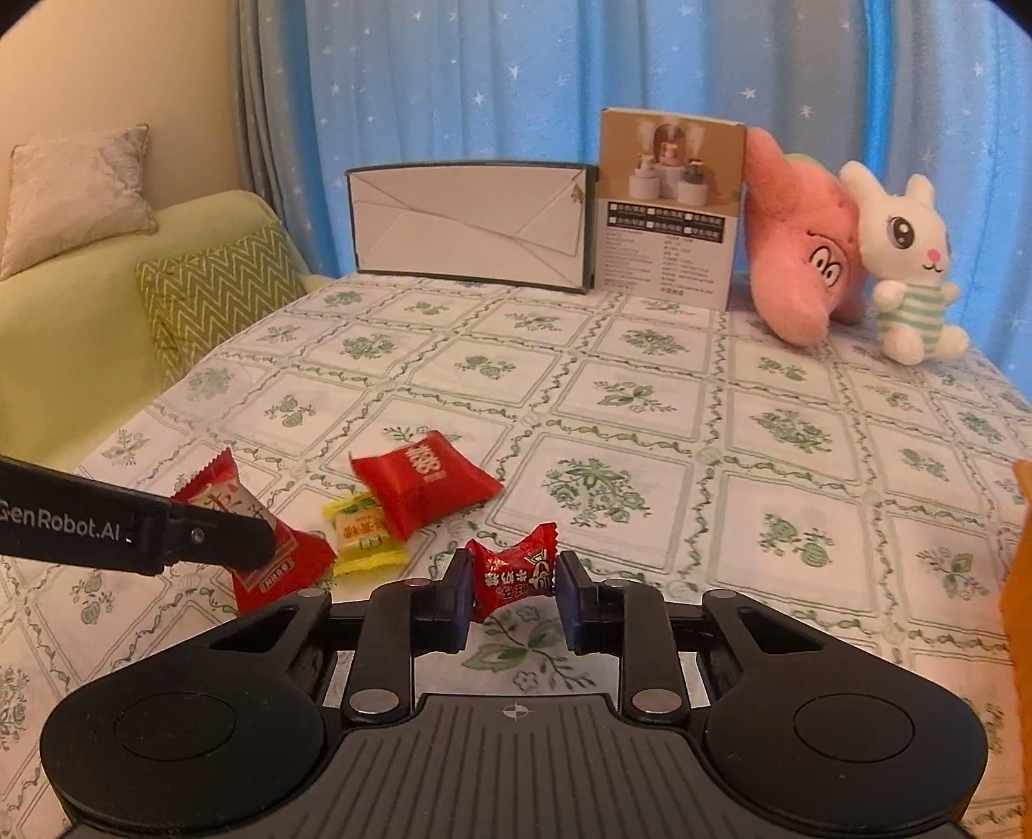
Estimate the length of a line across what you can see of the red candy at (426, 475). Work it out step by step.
Actual span ≈ 3.5 cm
Opposite edges: (410, 444), (446, 515)
Apparent span = √((446 − 410)² + (515 − 444)²) = 80 px
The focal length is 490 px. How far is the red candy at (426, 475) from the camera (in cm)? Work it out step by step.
Depth = focal length × actual span / apparent span = 490 × 3.5 / 80 = 21.4 cm
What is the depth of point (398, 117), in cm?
85.6
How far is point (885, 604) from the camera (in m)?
0.161
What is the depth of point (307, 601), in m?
0.084
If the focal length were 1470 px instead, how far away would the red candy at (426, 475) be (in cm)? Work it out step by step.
Depth = focal length × actual span / apparent span = 1470 × 3.5 / 80 = 64.3 cm
